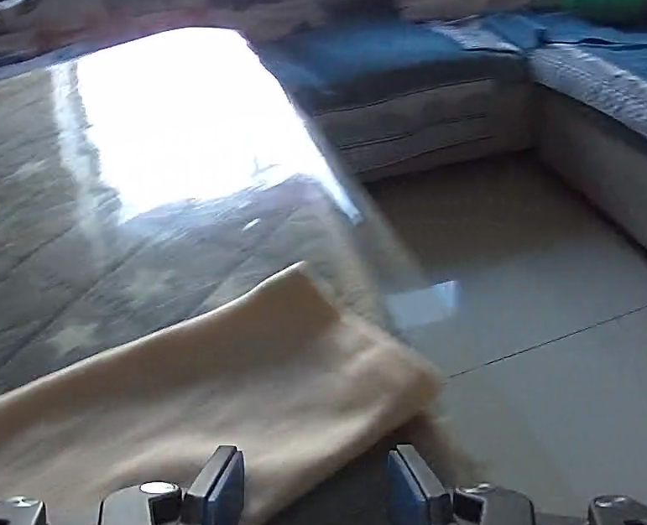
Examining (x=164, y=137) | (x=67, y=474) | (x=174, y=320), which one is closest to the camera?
(x=67, y=474)

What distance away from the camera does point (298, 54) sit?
63.07 inches

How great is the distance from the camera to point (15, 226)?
313mm

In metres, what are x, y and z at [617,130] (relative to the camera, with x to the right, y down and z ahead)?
(0.673, -0.313, 1.301)

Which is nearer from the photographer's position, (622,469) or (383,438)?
(383,438)

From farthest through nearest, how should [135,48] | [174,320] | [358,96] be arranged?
[358,96] > [135,48] > [174,320]

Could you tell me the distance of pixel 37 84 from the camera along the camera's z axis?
21.09 inches

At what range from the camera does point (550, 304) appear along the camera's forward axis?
125.0cm

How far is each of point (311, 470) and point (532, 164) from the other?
5.652 feet

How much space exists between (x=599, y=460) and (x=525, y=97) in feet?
3.27

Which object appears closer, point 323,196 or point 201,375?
point 201,375

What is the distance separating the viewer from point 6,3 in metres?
1.56

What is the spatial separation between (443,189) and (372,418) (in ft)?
5.03

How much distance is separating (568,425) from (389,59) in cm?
98.1

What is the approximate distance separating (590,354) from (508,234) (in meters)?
0.43

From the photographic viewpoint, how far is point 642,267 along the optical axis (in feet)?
4.35

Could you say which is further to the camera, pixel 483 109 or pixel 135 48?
pixel 483 109

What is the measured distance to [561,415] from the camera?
3.326 feet

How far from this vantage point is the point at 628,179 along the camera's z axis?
1.31 metres

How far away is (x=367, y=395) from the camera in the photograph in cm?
18.6

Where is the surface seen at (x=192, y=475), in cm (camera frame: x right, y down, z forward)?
(-3.8, 6.1, 16.9)

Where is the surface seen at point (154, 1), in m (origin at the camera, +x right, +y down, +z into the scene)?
(-0.492, -0.780, 1.685)

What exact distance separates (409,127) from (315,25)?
0.54m
